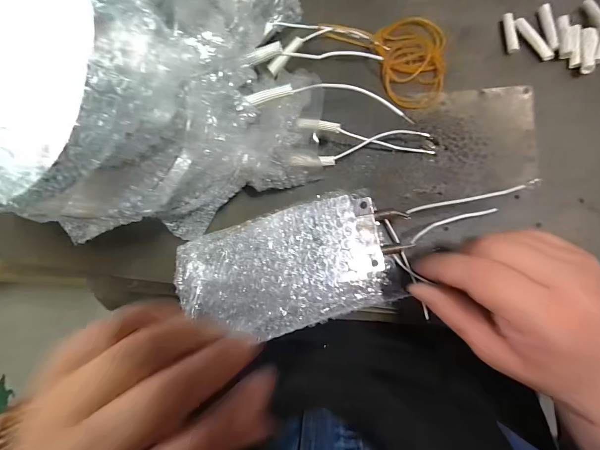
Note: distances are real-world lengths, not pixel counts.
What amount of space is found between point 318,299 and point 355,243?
0.164 ft

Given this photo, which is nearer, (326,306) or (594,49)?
(326,306)

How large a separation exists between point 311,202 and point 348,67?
0.14m

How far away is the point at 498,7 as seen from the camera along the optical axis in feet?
0.85

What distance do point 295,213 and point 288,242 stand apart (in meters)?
0.02

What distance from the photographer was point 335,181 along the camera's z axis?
25.9cm

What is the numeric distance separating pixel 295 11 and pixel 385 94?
11.1 cm

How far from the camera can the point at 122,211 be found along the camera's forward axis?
0.15 metres

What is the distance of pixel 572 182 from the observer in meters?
0.23

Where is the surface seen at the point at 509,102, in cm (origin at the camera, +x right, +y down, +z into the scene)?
(17.5, -10.3, 24.7)

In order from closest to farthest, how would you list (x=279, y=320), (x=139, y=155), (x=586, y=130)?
(x=139, y=155) → (x=279, y=320) → (x=586, y=130)

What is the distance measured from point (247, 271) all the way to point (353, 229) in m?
0.09

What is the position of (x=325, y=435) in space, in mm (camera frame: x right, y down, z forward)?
(15, 124, 173)

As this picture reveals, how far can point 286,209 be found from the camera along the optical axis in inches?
9.04

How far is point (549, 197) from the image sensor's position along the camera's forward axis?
0.24 meters

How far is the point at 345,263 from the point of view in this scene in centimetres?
22.1

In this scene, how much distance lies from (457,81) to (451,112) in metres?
0.03

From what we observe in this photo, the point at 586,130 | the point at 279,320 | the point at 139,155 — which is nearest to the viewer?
the point at 139,155

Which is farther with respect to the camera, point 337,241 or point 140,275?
point 140,275

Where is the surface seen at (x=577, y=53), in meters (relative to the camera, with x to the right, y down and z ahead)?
(0.226, -0.139, 0.240)

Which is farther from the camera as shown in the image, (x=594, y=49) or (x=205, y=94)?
(x=594, y=49)

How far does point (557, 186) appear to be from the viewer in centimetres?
23.6

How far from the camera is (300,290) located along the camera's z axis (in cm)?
22.0
